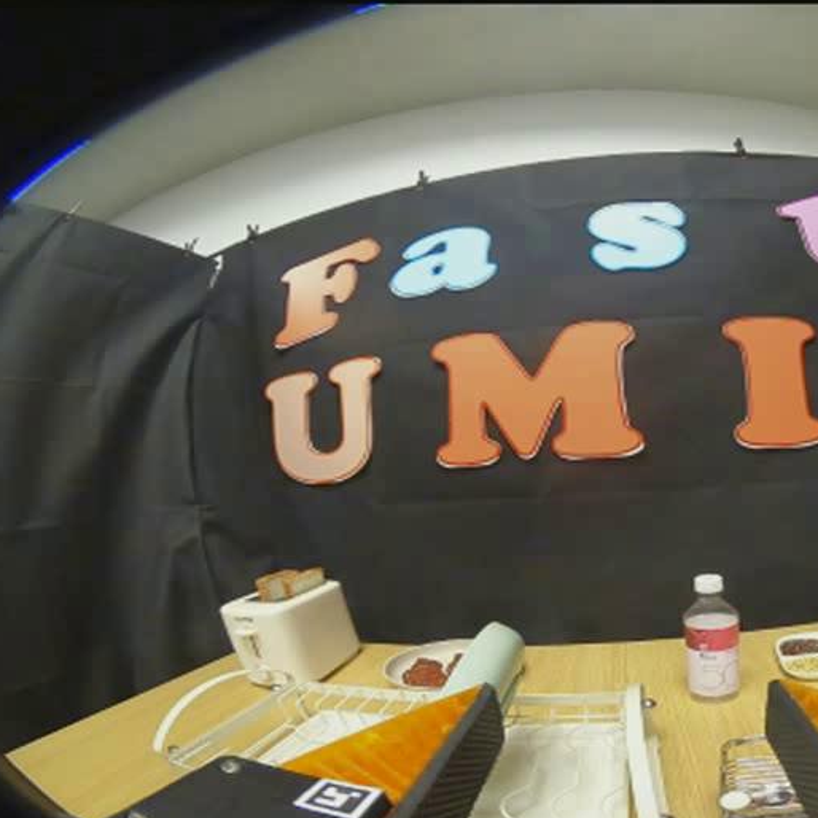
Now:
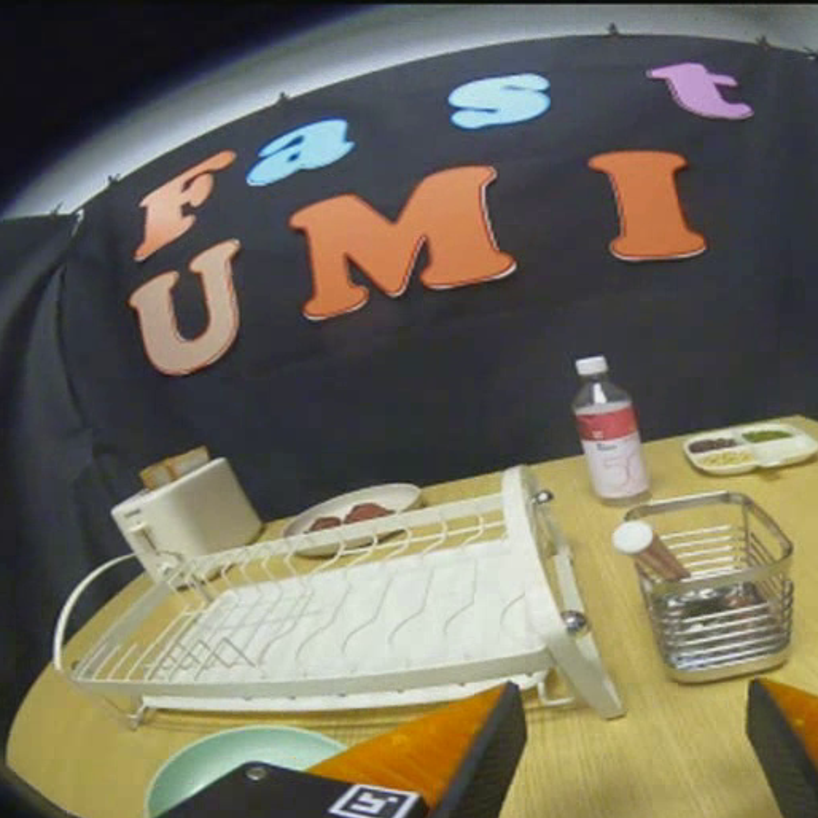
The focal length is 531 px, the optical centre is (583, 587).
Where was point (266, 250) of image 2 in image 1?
[406, 377]
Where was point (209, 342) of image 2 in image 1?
[340, 460]
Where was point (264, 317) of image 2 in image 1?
[397, 448]
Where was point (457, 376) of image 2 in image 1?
[576, 547]
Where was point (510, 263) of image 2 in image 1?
[639, 441]
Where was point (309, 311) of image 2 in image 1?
[442, 456]
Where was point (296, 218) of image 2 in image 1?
[438, 350]
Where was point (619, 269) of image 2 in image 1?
[741, 457]
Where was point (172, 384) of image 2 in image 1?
[298, 491]
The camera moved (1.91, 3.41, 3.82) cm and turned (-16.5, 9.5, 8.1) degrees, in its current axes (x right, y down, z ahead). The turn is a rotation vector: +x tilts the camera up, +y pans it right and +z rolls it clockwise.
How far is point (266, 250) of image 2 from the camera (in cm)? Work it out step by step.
Match in image 1: (406, 377)
Lens distortion: too large to triangulate
Estimated depth: about 59.3 cm
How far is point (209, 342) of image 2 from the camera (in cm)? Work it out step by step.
Match in image 1: (340, 460)
Lens distortion: too large to triangulate
Estimated depth: about 65.4 cm
